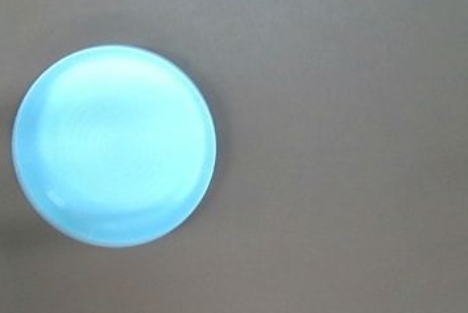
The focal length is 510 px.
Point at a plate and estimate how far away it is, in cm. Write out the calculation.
Location: (116, 141)
Endpoints: (12, 145), (215, 145)
Apparent span = 215 - 12 = 203 px
Physical span ≈ 18.7 cm
Depth = focal length × physical span / apparent span = 510 × 18.7 / 203 = 47.0 cm
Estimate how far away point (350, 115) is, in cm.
48.2
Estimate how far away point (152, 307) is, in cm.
52.8
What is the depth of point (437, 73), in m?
0.475
